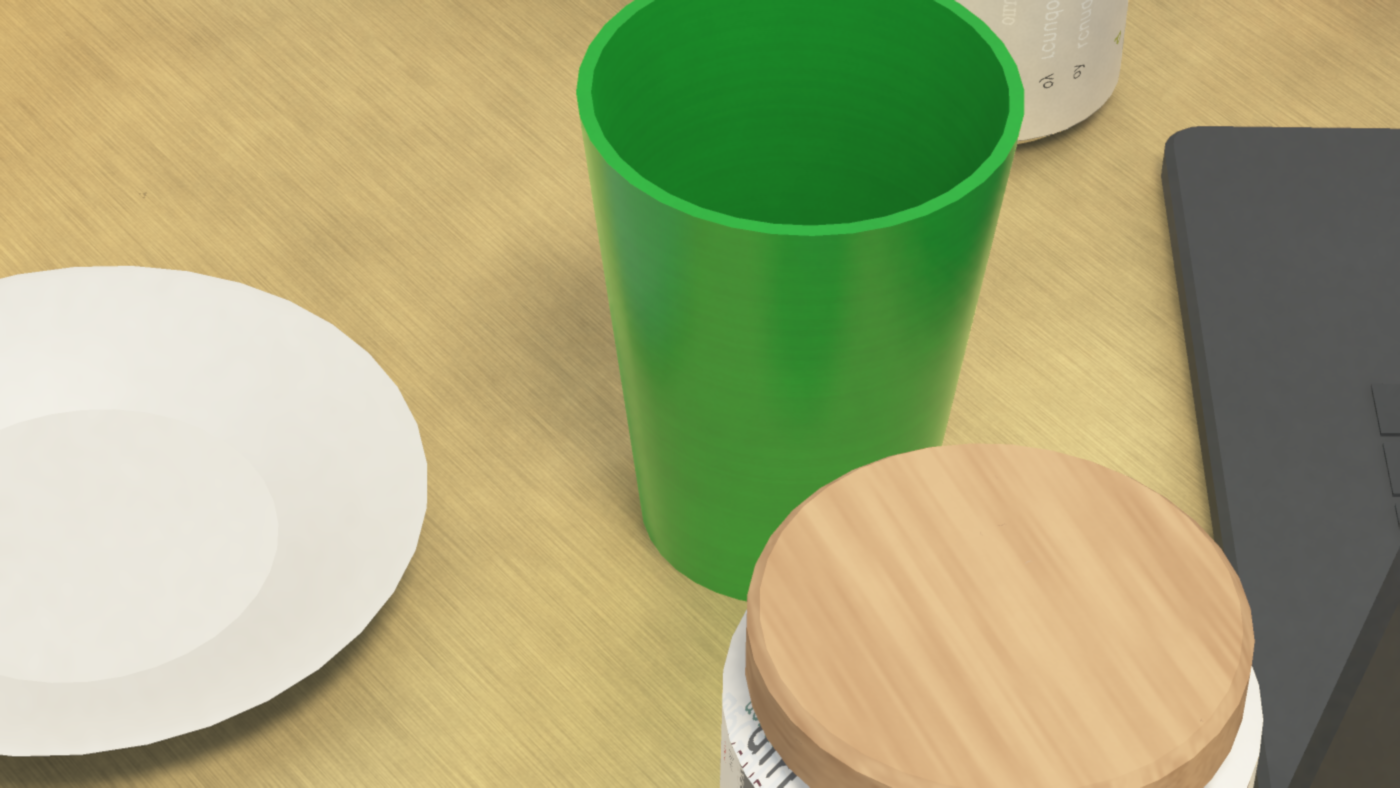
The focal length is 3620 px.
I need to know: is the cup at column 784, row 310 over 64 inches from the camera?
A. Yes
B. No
B.
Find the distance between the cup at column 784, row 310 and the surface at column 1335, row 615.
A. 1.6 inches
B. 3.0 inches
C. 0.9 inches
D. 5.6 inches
D.
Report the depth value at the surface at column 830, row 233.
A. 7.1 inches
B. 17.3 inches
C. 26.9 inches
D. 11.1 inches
C.
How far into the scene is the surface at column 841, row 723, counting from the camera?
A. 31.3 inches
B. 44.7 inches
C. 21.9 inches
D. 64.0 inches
C.
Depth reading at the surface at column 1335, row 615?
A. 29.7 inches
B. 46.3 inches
A.
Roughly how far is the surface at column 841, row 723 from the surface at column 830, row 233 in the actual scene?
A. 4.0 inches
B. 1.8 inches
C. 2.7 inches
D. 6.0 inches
D.
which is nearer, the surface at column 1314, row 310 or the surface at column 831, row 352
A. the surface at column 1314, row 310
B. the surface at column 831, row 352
B.
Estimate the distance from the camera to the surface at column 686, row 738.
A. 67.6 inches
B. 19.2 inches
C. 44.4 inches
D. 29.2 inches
D.
